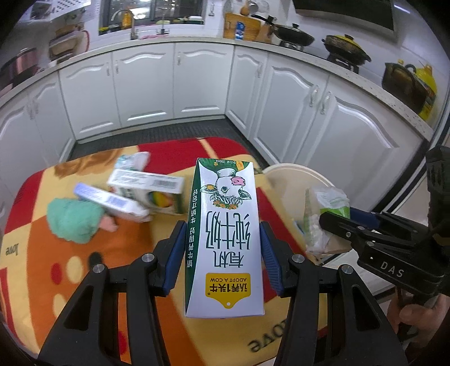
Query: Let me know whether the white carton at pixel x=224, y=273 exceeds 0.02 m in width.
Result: Yes
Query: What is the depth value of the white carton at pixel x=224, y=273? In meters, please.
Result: Around 0.090 m
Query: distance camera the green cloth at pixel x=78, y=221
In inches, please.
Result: Around 6.0 in
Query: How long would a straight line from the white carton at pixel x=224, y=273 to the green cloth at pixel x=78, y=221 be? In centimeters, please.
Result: Around 18.5 cm
